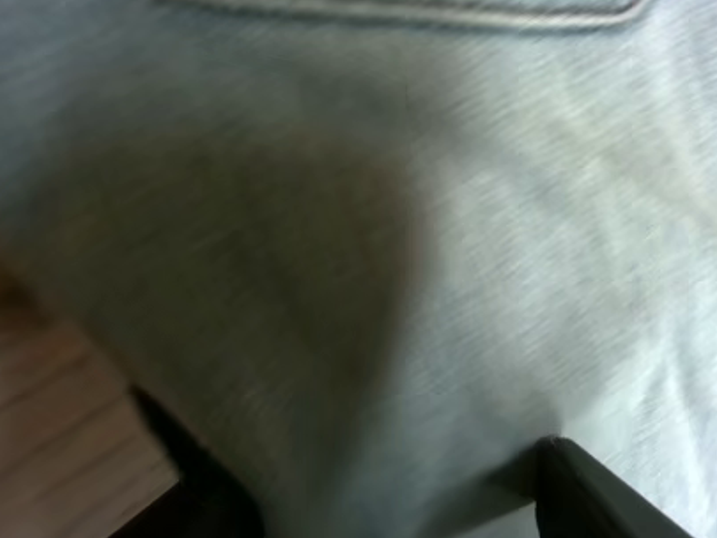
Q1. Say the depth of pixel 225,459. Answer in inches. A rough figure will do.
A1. about 3 inches

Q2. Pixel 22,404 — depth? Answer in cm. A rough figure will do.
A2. about 13 centimetres

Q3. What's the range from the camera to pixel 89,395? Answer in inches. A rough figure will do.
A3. about 5 inches

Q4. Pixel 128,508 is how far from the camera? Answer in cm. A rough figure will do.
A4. about 14 centimetres

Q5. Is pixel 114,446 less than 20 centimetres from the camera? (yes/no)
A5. yes

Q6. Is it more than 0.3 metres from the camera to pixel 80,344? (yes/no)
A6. no

